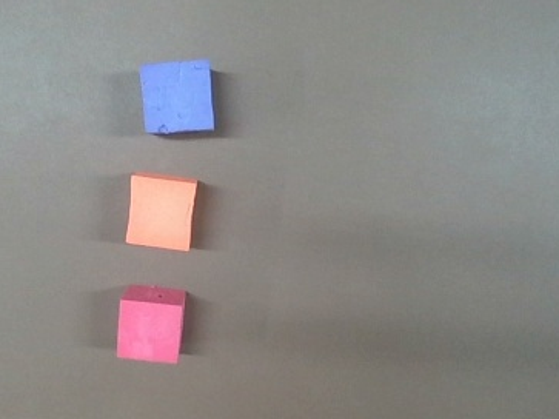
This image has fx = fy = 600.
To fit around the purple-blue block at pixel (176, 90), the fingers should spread 6.0 cm.
